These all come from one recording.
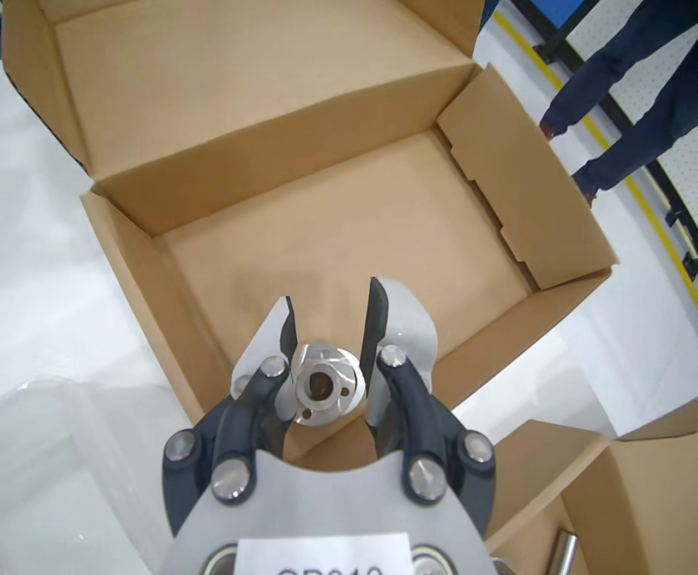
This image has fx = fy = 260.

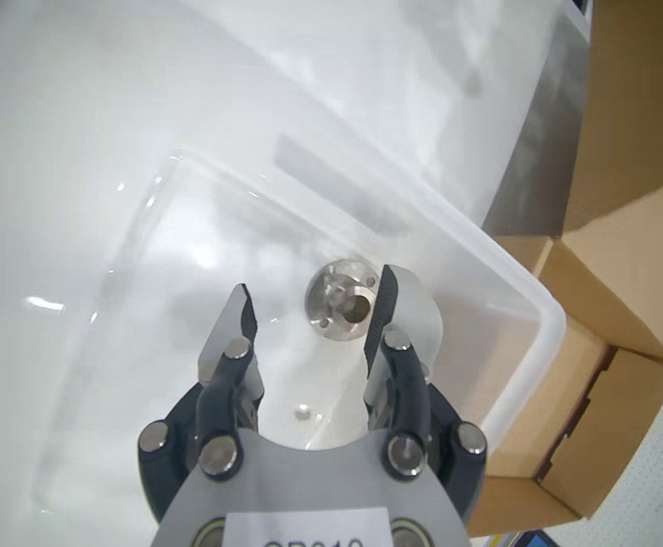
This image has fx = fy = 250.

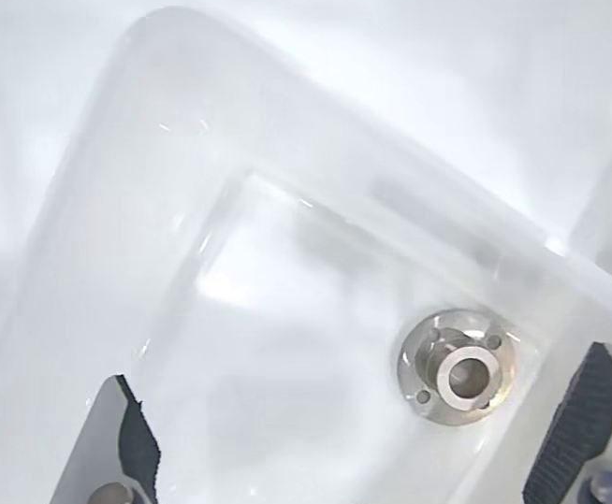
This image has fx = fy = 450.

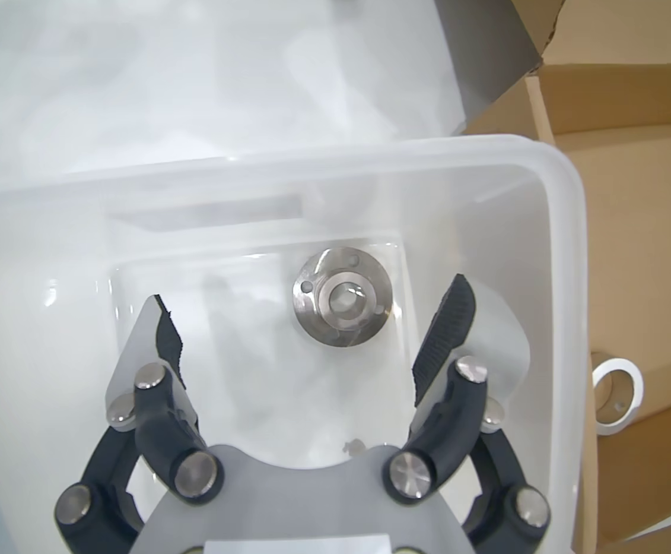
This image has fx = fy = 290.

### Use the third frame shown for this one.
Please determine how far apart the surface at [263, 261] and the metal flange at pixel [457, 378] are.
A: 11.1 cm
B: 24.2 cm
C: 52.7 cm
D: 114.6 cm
A

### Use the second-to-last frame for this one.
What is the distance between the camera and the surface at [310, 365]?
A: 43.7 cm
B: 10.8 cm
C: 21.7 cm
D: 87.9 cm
C

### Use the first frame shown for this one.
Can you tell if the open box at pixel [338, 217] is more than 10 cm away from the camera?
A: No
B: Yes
B

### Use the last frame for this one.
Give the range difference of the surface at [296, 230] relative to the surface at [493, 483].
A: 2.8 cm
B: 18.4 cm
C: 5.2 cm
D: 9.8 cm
D

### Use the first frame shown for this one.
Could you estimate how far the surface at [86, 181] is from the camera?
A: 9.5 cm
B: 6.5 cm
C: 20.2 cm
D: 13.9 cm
C

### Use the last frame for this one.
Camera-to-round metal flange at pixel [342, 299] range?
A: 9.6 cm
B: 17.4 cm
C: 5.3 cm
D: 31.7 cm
B

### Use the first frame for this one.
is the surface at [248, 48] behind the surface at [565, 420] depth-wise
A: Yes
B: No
B

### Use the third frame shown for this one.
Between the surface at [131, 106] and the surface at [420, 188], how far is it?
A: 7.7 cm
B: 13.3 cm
B

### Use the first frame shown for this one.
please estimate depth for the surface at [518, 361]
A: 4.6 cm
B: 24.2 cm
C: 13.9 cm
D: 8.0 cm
B

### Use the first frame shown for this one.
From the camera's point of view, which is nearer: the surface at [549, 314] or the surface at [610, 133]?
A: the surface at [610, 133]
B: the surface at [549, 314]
B

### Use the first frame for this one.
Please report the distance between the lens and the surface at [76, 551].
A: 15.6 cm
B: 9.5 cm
A

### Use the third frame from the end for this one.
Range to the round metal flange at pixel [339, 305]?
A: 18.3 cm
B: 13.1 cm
A

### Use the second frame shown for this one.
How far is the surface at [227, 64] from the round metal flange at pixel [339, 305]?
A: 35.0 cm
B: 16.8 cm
B

